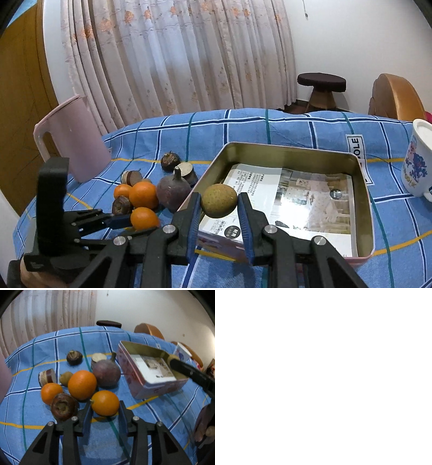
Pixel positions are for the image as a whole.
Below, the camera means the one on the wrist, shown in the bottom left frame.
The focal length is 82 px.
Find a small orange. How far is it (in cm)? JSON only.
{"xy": [105, 402], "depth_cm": 9.5}
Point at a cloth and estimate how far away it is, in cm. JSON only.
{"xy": [40, 346], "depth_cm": 16.5}
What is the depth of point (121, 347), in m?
0.189
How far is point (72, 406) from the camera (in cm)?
10.1
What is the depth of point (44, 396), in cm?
9.7
